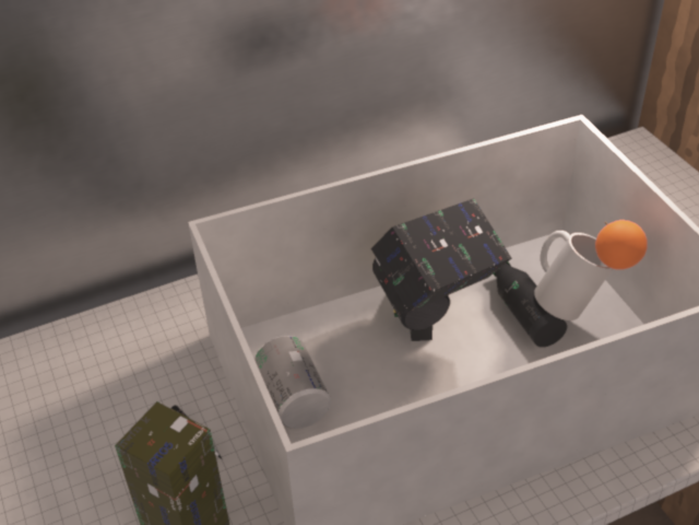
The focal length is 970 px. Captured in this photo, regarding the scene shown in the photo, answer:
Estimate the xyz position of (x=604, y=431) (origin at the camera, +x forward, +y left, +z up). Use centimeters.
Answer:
(122.7, -32.3, -21.4)

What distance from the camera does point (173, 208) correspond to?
4.778 ft

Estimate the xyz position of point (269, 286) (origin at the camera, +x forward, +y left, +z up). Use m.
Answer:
(1.398, 0.116, -0.034)

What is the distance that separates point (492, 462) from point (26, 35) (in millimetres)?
775

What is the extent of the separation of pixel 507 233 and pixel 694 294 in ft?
1.091

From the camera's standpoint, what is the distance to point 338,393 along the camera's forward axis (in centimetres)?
133.5

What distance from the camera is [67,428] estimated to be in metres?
1.308

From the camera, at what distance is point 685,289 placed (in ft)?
4.234

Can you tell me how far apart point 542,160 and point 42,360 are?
0.793 metres

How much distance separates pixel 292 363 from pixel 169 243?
33.9 centimetres

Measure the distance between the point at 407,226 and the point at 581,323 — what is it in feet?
1.123

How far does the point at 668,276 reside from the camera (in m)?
1.318

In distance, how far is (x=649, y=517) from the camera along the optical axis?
212.7 centimetres

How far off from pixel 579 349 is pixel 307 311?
1.587ft

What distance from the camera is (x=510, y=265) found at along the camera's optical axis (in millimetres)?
1467

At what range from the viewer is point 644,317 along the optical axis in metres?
1.406

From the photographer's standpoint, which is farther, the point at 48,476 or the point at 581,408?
the point at 48,476

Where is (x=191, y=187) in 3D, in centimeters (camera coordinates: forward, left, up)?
(144.8, 23.7, 11.2)

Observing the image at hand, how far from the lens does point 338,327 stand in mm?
1426
